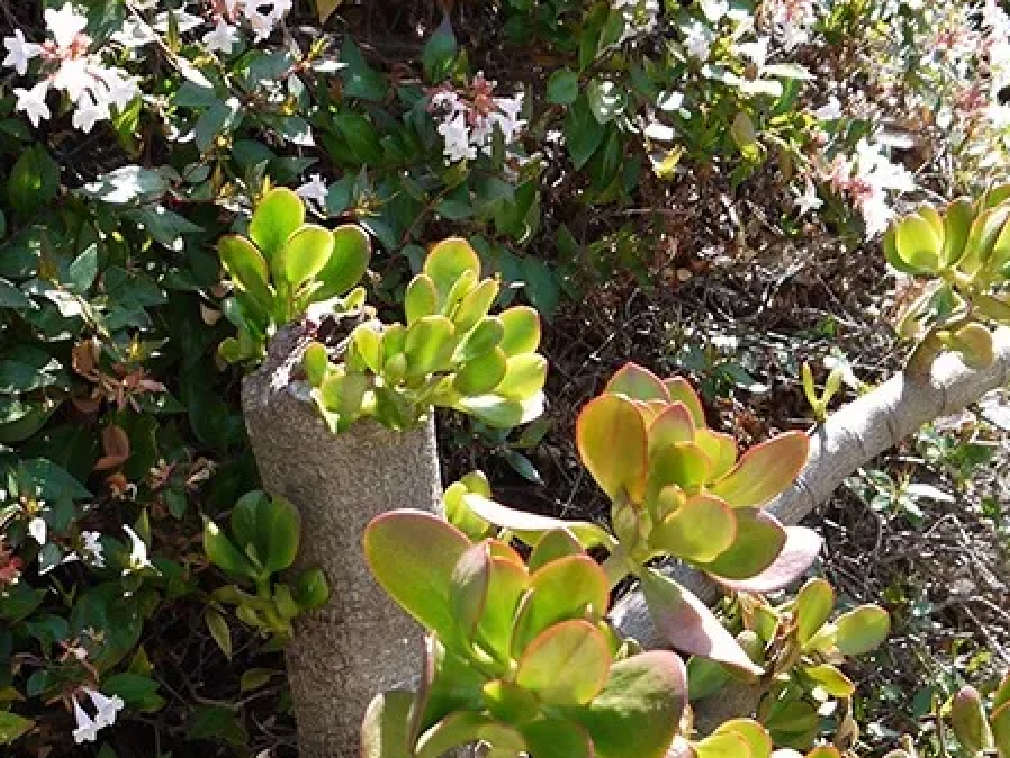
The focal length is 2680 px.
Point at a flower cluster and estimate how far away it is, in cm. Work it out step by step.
Location: (68, 73)
Edges: (14, 32), (124, 109)
Size in pixels = √((124 − 14)² + (109 − 32)²) = 134 px
Actual size ≈ 4.9 cm
Distance = focal length × actual size / size in pixels = 2680 × 4.9 / 134 = 98.0 cm
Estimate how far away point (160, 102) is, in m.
1.030
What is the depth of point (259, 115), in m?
1.051
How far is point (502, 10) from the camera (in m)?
1.183
